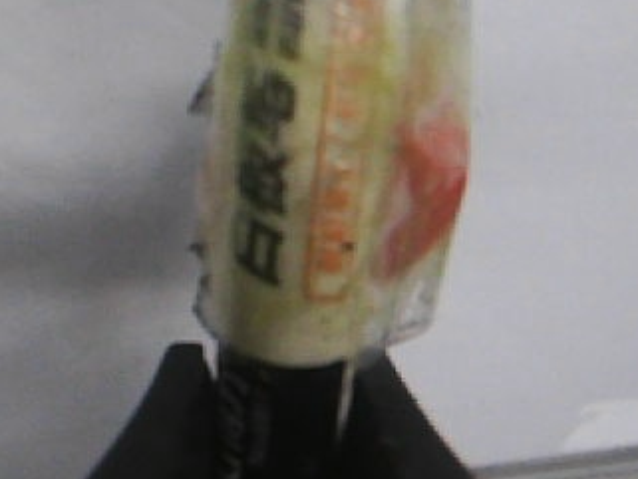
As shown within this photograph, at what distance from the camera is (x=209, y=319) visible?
0.10 m

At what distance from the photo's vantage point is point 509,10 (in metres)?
0.17

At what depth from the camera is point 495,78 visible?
0.17 metres

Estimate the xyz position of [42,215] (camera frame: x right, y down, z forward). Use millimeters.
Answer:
(-50, -4, 174)

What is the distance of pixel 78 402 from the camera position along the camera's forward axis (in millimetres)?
196

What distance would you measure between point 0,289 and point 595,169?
112 millimetres

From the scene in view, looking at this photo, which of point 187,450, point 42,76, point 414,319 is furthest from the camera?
point 42,76

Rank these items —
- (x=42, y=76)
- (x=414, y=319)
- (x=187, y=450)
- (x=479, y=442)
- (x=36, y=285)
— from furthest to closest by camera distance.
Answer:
(x=479, y=442)
(x=36, y=285)
(x=42, y=76)
(x=414, y=319)
(x=187, y=450)

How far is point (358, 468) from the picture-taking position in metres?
0.09

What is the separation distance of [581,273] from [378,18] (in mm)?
124

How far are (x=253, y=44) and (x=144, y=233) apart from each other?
0.328 ft

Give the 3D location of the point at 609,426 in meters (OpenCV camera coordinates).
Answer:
(0.060, 0.038, 0.214)

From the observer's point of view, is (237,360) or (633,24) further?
(633,24)

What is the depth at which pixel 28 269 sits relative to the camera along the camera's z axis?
0.589ft

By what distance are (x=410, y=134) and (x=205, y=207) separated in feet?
0.07

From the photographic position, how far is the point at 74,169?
17.0cm

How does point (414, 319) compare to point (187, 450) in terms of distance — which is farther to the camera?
point (414, 319)

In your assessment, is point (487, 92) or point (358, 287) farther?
point (487, 92)

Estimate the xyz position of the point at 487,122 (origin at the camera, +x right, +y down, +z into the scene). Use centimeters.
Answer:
(3.0, -2.1, 17.5)

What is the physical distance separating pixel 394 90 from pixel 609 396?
0.461 feet

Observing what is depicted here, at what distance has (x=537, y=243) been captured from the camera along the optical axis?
0.621 ft

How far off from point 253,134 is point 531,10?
3.72 inches

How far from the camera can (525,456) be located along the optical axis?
21.5 centimetres
